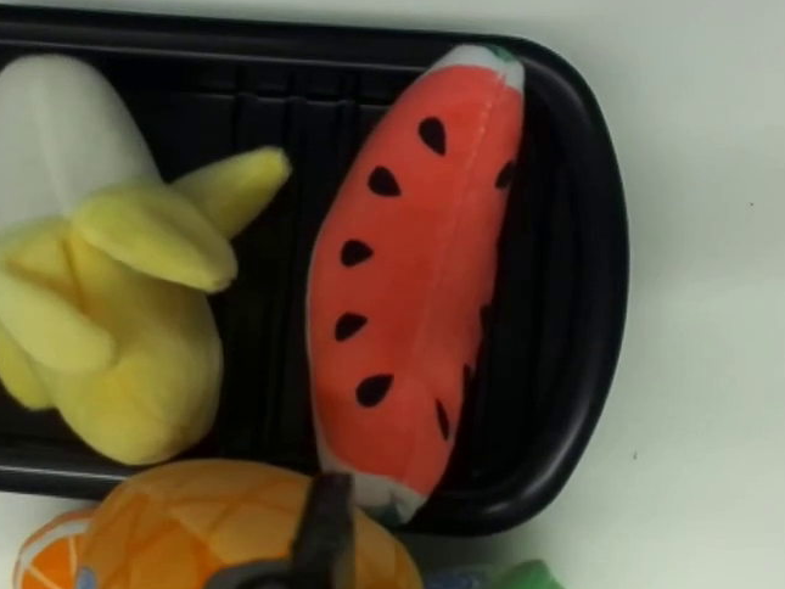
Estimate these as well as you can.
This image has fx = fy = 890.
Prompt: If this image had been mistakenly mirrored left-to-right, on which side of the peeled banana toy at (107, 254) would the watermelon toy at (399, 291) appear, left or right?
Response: left

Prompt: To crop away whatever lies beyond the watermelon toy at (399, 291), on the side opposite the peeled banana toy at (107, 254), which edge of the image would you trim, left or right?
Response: right

